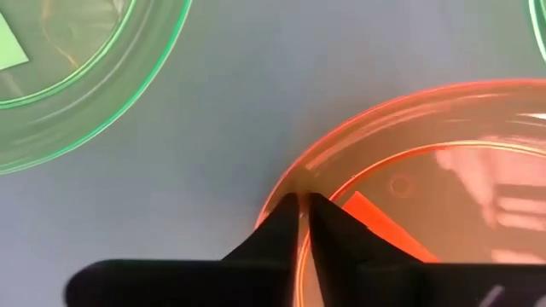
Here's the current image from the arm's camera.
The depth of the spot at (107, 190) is 97 mm.
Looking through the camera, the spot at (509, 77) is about 100 mm away.
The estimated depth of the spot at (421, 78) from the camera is 98 mm.
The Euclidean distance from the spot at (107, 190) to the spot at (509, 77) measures 151 mm.
